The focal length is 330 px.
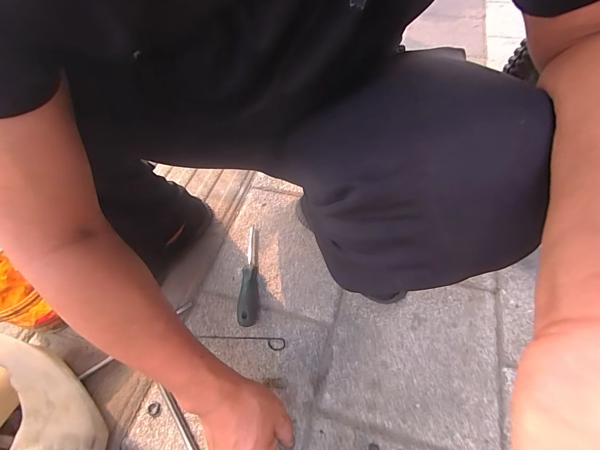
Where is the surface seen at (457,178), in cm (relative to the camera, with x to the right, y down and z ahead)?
(8.5, -2.5, 17.7)

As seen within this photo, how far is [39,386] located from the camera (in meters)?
0.375

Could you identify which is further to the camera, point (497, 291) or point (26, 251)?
point (497, 291)

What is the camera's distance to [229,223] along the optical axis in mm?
675

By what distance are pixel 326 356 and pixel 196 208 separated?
1.198ft

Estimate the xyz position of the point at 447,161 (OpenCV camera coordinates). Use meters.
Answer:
(0.080, -0.034, 0.177)

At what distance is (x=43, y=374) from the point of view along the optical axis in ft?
1.304

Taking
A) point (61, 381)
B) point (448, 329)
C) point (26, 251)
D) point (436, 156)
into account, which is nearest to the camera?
point (436, 156)

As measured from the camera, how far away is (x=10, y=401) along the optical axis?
45.5cm

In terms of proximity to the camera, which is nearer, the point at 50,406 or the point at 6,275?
the point at 50,406

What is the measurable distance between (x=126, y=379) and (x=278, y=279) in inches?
11.19

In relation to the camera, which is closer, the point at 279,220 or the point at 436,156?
the point at 436,156

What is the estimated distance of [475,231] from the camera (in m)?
0.193

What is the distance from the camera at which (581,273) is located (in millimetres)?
103

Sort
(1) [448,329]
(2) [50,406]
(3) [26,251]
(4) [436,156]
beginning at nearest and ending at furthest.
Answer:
(4) [436,156], (3) [26,251], (2) [50,406], (1) [448,329]

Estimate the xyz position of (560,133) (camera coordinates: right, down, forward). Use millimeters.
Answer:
(139, -48, 173)

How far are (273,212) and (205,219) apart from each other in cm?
13.9

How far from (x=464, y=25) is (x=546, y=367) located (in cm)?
124.8

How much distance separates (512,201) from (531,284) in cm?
47.4

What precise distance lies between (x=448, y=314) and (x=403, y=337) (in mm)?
86

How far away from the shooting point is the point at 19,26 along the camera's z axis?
0.606 ft

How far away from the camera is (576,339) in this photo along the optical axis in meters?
0.088

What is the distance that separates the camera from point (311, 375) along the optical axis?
50.0 centimetres
